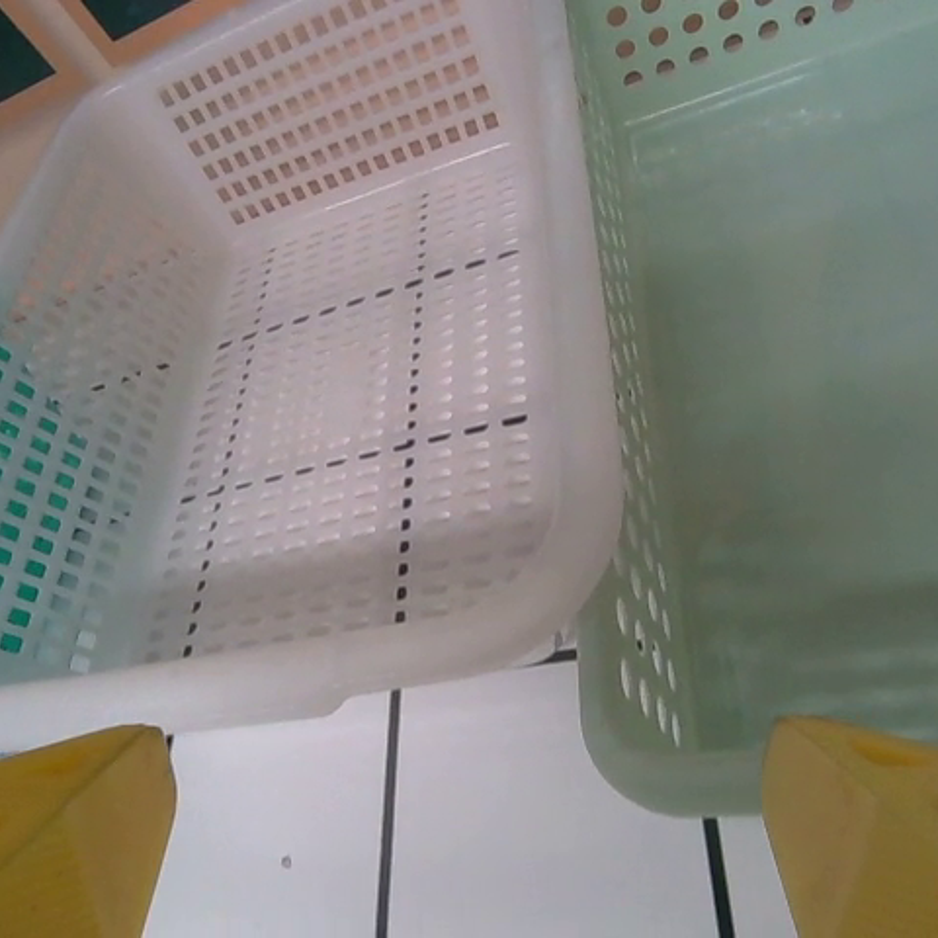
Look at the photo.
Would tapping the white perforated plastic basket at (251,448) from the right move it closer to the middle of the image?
no
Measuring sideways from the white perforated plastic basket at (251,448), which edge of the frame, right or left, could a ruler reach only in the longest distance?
right
